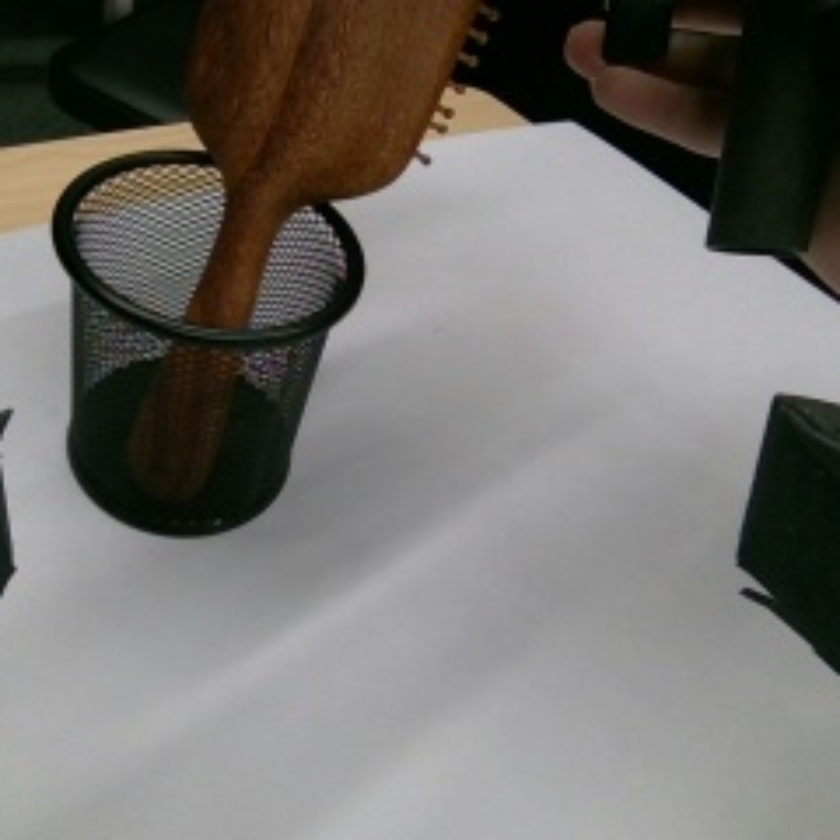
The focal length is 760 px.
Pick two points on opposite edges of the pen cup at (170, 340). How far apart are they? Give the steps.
Real span: about 7.2 cm
Opposite edges: (74, 303), (306, 393)
Apparent span = sqrt((306 - 74)^2 + (393 - 303)^2) = 249 px
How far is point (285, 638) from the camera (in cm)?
24.9
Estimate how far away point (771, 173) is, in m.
0.191
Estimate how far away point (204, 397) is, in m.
0.215
